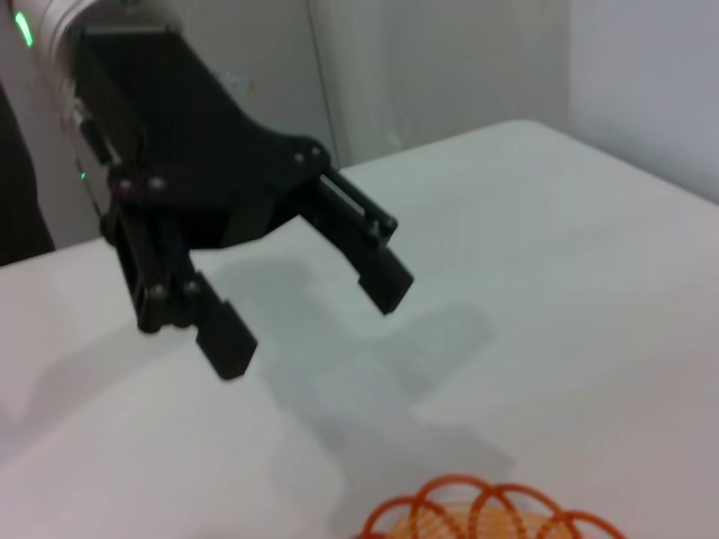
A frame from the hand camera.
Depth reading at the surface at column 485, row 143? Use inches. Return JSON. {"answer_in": 29}
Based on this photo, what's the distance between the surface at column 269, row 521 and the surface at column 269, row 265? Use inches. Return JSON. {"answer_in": 10}
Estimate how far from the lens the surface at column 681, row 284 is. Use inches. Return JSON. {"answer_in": 19}
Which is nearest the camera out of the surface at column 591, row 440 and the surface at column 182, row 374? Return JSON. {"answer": "surface at column 591, row 440"}
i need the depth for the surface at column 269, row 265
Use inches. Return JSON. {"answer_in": 22}
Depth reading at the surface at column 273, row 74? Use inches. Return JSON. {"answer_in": 71}
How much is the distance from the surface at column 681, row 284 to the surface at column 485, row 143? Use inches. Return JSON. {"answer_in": 12}
